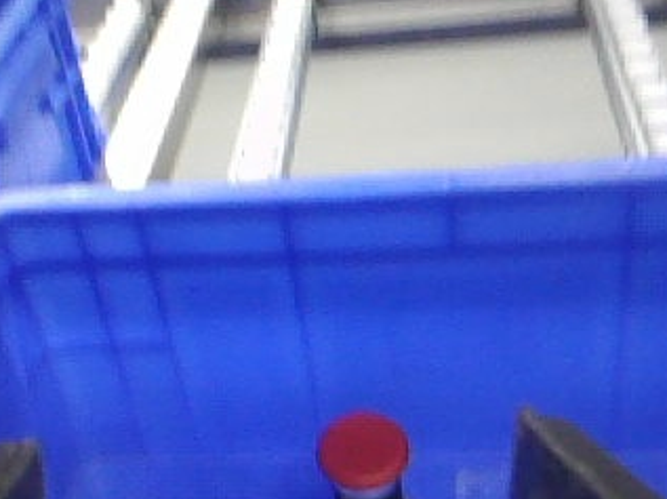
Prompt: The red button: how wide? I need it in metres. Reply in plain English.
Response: Somewhere near 0.037 m.

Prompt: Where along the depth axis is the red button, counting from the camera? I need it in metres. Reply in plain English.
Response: 0.430 m or so.

